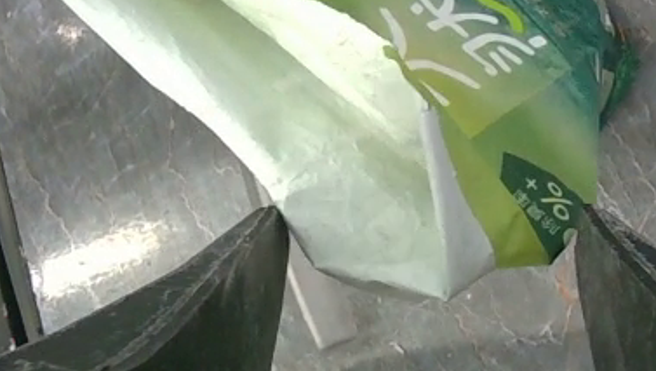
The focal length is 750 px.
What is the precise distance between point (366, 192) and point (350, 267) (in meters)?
0.015

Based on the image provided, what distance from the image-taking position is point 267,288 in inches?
5.26

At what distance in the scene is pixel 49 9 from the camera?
465 mm

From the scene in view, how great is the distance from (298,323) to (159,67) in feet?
0.844

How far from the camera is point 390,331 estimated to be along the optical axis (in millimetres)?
363

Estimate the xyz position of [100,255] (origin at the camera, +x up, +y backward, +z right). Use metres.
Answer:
(-0.038, -0.447, -0.125)

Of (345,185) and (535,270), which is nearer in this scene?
(345,185)

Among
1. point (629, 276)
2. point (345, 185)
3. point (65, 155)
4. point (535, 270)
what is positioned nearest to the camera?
point (629, 276)

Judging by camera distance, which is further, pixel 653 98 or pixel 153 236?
pixel 153 236

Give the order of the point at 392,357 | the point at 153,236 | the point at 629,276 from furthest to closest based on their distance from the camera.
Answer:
the point at 153,236 → the point at 392,357 → the point at 629,276

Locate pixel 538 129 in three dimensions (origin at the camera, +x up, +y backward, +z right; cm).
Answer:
(1.1, -14.1, 4.1)

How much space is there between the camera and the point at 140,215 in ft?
1.424

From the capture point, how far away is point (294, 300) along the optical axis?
38.8 cm

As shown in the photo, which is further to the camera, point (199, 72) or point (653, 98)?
point (653, 98)

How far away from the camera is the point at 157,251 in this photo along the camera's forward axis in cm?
42.8

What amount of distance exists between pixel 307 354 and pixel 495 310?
101 millimetres

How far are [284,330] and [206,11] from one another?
0.271 m

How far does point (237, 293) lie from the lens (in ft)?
0.376

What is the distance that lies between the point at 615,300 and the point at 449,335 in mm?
244

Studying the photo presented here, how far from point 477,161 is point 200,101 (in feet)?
0.170

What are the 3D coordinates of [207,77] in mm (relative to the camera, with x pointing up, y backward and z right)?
(20, -140, -21)

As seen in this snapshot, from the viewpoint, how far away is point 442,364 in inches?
13.84

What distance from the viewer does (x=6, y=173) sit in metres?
0.483
